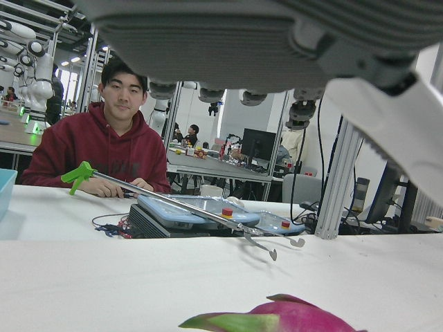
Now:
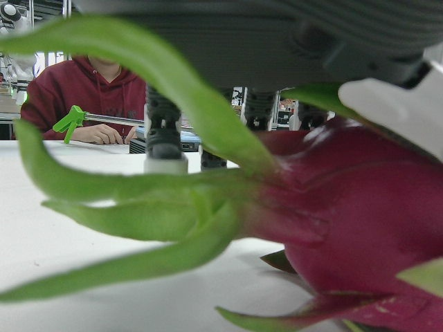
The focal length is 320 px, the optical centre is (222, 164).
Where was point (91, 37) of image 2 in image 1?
out of view
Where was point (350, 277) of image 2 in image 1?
out of view
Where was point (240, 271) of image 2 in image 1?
out of view
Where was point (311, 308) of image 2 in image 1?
out of view
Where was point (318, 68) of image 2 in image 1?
on the gripper
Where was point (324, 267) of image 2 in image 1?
out of view
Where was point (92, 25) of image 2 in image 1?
out of view
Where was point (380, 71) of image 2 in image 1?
on the gripper
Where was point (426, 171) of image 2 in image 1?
out of view
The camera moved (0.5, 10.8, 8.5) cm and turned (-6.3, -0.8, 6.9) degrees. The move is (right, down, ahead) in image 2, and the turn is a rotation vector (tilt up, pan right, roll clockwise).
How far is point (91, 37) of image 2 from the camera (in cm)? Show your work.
Same point in image 1: out of view, so can't triangulate
Depth ≈ 8.7 cm
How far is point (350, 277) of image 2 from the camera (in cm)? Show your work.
Same point in image 1: out of view, so can't triangulate
Depth ≈ 10.4 cm
